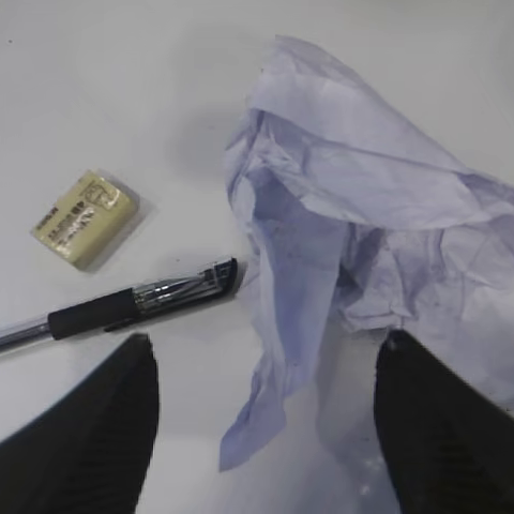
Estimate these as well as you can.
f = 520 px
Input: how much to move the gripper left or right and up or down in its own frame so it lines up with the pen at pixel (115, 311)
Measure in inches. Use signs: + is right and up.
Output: (-2.0, -1.0)
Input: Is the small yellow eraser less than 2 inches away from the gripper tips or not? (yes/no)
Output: no
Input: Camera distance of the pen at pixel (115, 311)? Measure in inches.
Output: 7.2
